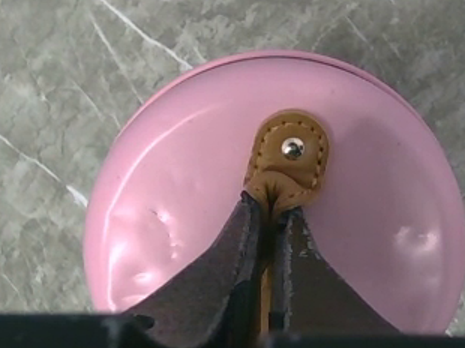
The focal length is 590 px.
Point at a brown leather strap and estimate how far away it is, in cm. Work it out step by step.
Position in the image: (282, 180)
Endpoints: (251, 156), (324, 173)
Apparent size = √((324 - 251)² + (173 - 156)²) = 75 px
Physical size ≈ 1.9 cm
Depth = focal length · physical size / apparent size = 590 · 1.9 / 75 = 14.9 cm
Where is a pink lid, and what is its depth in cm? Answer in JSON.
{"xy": [386, 221], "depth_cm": 15.5}
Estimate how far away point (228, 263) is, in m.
0.101
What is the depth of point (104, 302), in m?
0.158
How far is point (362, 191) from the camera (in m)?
0.154
